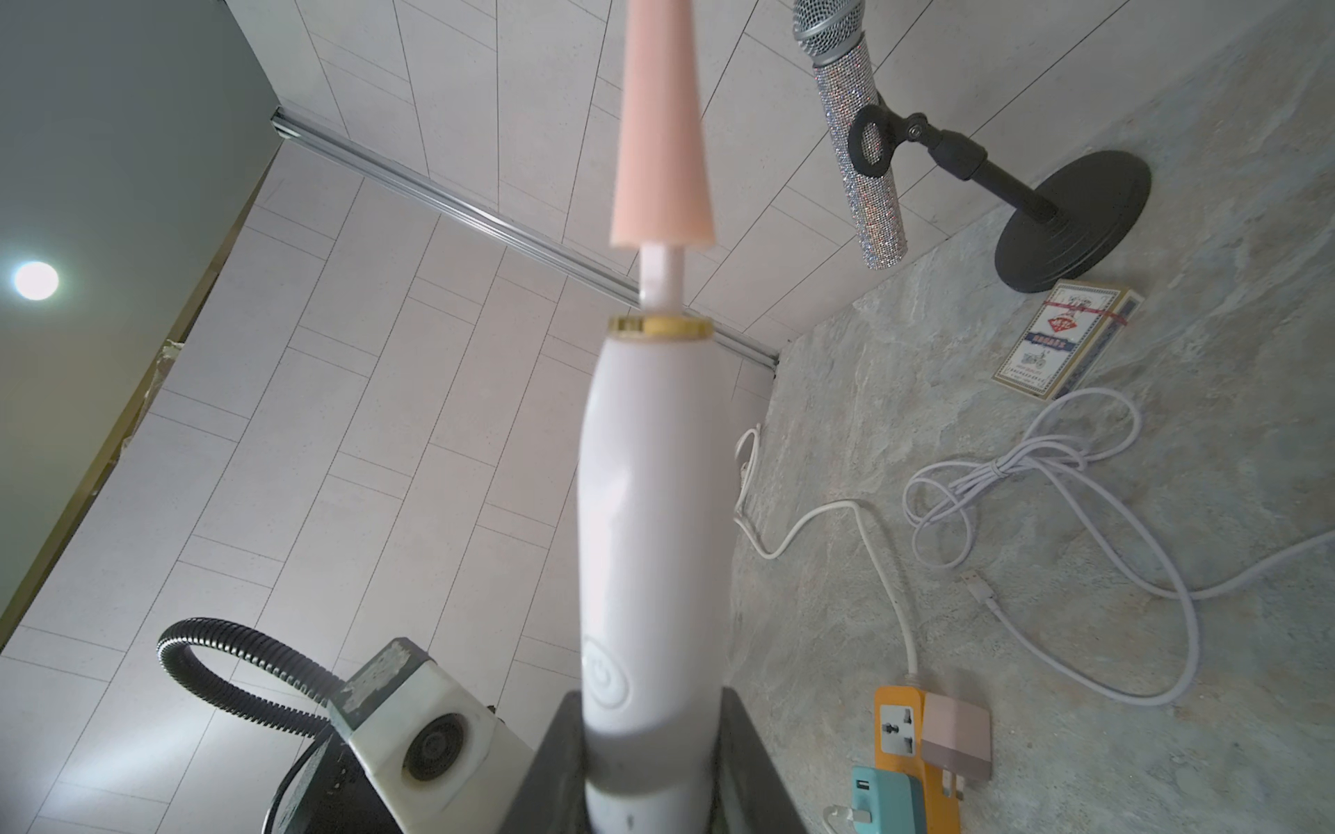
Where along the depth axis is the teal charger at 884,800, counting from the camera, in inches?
~13.0 inches
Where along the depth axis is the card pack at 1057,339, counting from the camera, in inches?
~14.9 inches
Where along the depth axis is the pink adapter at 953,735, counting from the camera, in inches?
~13.3 inches
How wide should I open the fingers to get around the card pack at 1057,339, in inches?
~2.2 inches
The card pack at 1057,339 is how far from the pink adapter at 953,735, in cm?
~30.0 centimetres
